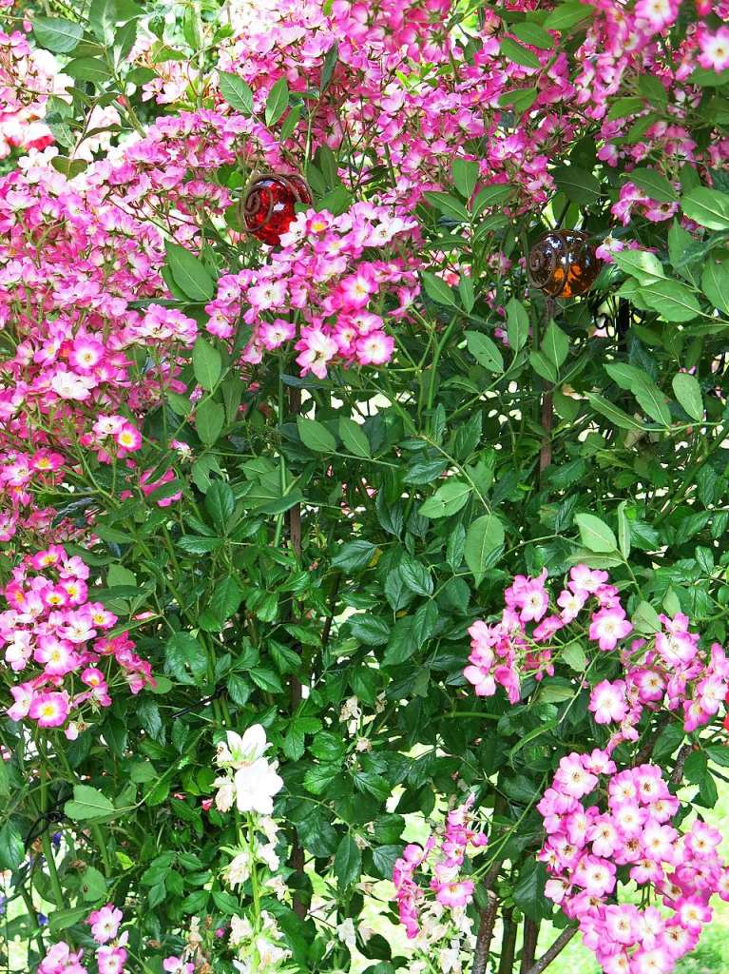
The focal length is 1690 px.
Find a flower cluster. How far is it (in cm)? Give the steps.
Pixel: (322, 290)
Endpoints: (219, 337), (413, 228)
Apparent size = √((413 - 219)² + (337 - 228)²) = 223 px
Actual size ≈ 20.0 cm
Distance from the camera = focal length × actual size / apparent size = 1690 × 20.0 / 223 = 151.6 cm
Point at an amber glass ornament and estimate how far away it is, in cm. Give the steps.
Pixel: (563, 262)
Endpoints: (527, 265), (599, 262)
Apparent size = √((599 - 527)² + (265 - 262)²) = 72 px
Actual size ≈ 6.8 cm
Distance from the camera = focal length × actual size / apparent size = 1690 × 6.8 / 72 = 159.6 cm
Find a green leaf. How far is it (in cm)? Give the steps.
Pixel: (482, 543)
Endpoints: (476, 583), (491, 515)
Apparent size = √((491 - 476)² + (583 - 515)²) = 70 px
Actual size ≈ 6.4 cm
Distance from the camera = focal length × actual size / apparent size = 1690 × 6.4 / 70 = 154.5 cm
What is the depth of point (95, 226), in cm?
162.4
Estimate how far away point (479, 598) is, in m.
1.649
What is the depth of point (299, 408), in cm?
174.2
